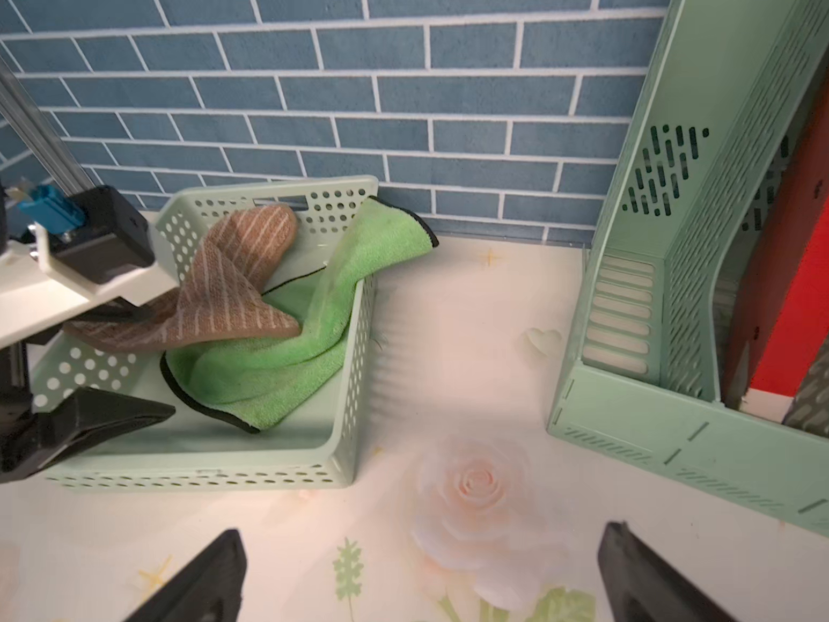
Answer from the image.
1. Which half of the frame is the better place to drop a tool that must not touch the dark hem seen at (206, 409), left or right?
right
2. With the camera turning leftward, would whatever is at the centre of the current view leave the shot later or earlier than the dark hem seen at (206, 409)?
earlier
